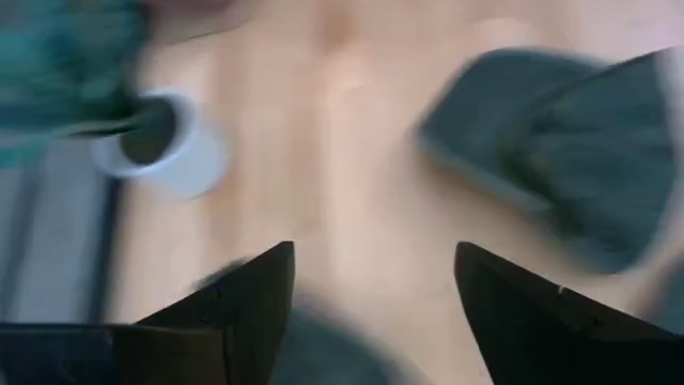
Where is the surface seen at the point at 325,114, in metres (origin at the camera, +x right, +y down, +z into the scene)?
(-0.023, -0.092, 0.394)

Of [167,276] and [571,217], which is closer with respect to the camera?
[571,217]

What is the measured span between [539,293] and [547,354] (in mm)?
11

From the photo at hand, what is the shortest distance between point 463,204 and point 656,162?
16.0 cm

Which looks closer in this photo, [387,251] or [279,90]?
[387,251]

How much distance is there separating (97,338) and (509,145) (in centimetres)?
32.5

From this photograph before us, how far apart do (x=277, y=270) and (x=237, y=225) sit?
0.301 metres

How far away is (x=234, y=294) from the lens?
0.069 m

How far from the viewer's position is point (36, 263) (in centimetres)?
39.0

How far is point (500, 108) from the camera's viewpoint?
31.1 cm

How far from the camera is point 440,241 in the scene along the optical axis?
1.070ft

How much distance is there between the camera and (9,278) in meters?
0.389

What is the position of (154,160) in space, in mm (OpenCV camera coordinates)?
(-182, -34, 329)

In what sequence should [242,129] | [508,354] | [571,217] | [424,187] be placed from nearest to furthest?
[508,354] < [571,217] < [424,187] < [242,129]

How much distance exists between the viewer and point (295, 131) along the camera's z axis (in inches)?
15.53

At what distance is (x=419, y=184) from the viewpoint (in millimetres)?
348

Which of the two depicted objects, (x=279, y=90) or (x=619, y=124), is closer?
(x=619, y=124)

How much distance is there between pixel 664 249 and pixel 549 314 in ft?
1.115

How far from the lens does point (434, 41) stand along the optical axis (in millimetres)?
402

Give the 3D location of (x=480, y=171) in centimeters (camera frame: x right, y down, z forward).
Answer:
(11.6, -2.1, 29.8)

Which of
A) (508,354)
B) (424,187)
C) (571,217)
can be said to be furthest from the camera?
(424,187)

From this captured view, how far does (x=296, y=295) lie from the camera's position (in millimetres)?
87

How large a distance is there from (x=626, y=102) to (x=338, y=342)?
0.330 m
